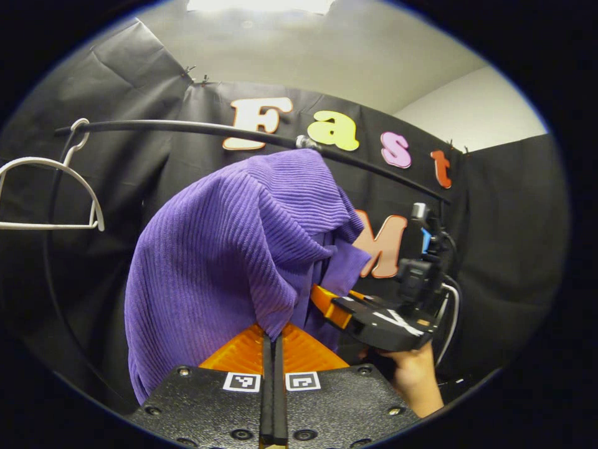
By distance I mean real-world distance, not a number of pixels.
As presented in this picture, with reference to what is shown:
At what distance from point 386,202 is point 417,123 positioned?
69.17 inches

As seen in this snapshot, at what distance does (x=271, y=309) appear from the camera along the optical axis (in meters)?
0.115

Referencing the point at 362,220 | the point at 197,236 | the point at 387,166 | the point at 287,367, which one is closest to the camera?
the point at 287,367

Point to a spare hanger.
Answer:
(40,196)

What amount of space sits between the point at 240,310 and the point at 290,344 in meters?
0.044

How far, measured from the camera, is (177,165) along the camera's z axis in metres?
0.597

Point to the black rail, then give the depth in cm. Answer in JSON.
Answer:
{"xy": [186, 128], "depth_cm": 19.7}

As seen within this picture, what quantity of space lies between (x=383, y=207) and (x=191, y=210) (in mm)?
752

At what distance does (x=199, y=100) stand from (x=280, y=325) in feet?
3.480

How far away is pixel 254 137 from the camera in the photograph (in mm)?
239

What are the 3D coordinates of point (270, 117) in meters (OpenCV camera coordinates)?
(-0.104, -0.503, 0.707)

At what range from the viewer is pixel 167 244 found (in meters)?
0.099

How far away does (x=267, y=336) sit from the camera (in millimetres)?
106

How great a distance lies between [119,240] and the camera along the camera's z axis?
43.7 centimetres

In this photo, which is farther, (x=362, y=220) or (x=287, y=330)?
(x=362, y=220)

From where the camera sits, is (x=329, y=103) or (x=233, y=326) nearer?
(x=233, y=326)

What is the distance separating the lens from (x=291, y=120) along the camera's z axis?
739 mm

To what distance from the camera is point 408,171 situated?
817 millimetres

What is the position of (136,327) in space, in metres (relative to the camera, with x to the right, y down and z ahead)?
(-0.105, 0.079, 0.082)
